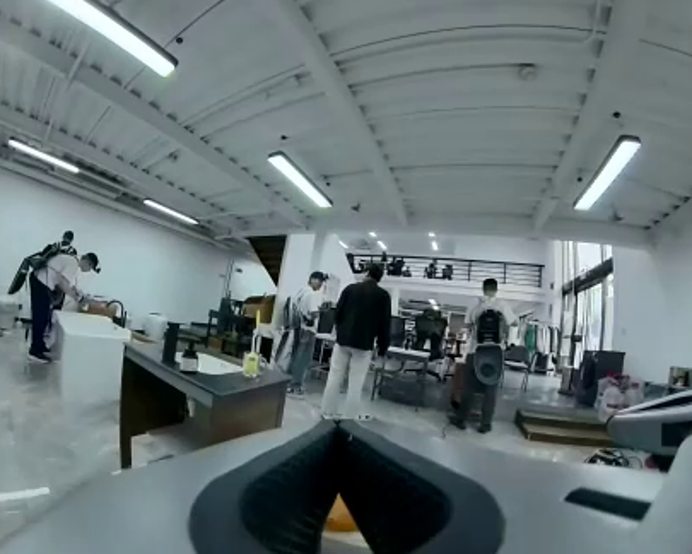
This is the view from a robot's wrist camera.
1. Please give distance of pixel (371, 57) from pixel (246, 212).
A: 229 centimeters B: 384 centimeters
B
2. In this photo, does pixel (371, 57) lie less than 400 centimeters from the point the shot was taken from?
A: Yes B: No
A
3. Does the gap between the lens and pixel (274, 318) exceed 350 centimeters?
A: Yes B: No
A
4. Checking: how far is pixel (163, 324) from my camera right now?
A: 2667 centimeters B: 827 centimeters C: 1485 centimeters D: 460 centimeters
D
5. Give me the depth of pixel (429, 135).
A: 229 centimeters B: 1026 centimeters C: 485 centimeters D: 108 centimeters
A
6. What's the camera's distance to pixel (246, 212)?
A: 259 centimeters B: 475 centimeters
B
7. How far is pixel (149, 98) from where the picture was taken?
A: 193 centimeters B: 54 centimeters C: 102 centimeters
A
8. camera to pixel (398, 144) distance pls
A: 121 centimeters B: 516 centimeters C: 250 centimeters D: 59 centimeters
C
